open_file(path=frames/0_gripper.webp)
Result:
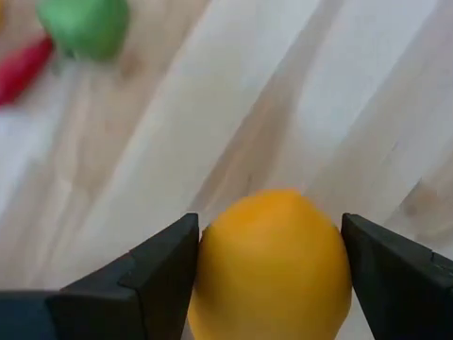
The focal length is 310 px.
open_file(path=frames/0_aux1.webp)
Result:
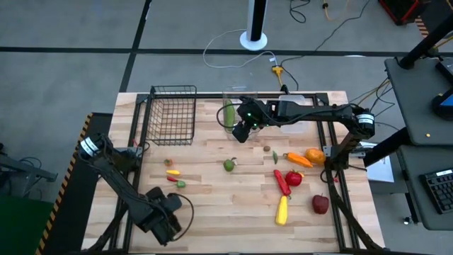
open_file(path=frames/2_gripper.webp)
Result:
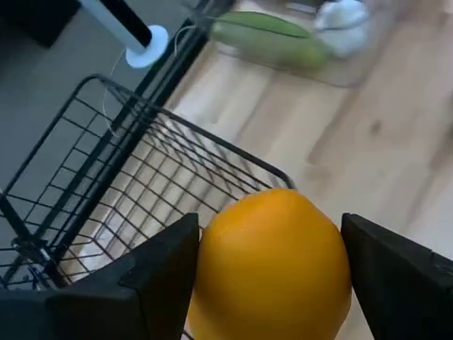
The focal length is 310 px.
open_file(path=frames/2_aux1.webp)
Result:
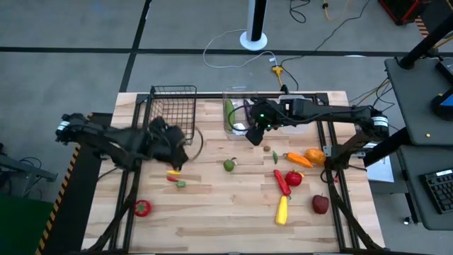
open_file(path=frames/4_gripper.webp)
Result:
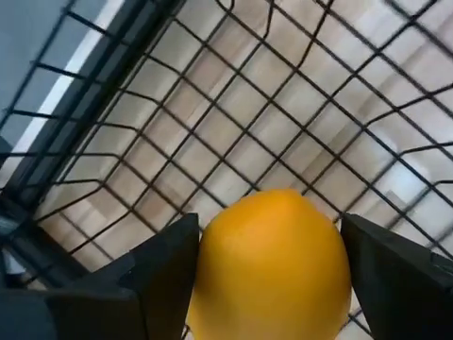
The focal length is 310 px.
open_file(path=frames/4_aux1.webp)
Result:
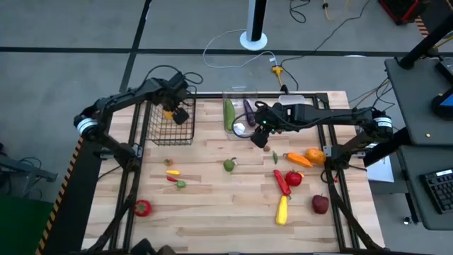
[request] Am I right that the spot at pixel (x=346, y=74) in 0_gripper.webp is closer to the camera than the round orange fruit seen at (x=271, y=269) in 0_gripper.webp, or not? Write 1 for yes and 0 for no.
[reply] 0
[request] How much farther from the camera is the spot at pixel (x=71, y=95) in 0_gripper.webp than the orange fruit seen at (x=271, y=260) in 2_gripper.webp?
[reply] 76 millimetres
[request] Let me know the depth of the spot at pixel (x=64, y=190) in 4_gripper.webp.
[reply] Approx. 238 millimetres
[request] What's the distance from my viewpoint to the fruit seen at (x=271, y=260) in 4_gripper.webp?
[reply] Approx. 85 millimetres
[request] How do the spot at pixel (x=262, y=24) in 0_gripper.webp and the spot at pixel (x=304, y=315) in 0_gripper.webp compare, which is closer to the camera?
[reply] The spot at pixel (x=304, y=315) in 0_gripper.webp
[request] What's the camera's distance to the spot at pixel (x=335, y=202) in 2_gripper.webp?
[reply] Approx. 309 millimetres
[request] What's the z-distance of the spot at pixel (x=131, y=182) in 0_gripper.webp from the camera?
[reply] Approx. 166 millimetres
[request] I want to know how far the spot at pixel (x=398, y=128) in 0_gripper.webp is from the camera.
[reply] Approx. 144 millimetres
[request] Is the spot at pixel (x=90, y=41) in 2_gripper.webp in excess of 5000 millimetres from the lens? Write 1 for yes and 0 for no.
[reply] 0
